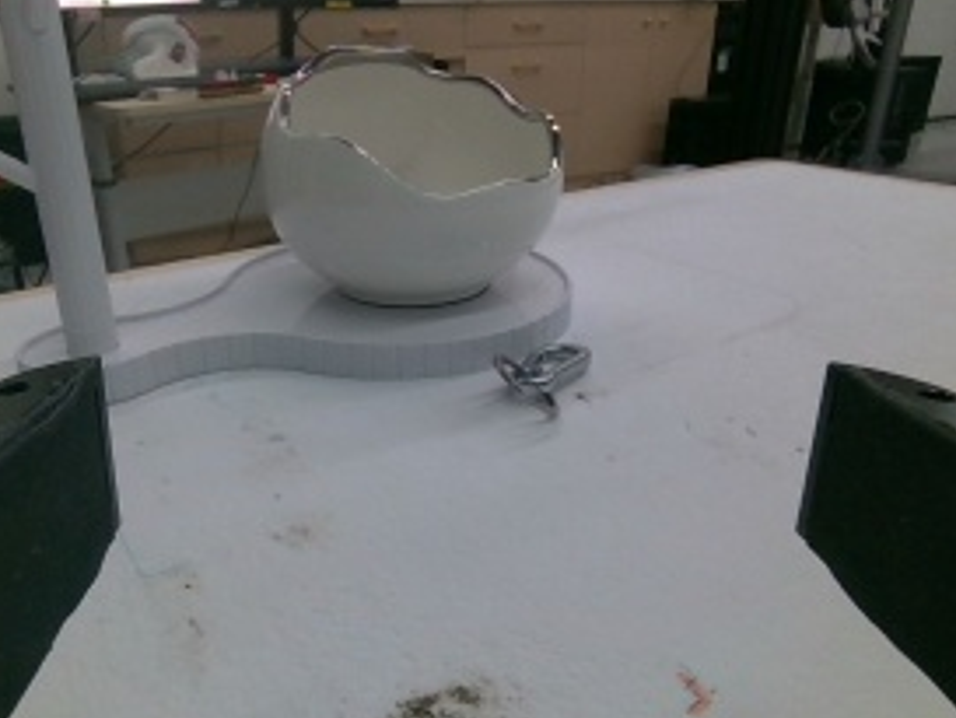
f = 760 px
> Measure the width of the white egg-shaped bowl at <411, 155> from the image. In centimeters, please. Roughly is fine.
13
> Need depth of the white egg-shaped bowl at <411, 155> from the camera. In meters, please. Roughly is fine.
0.39
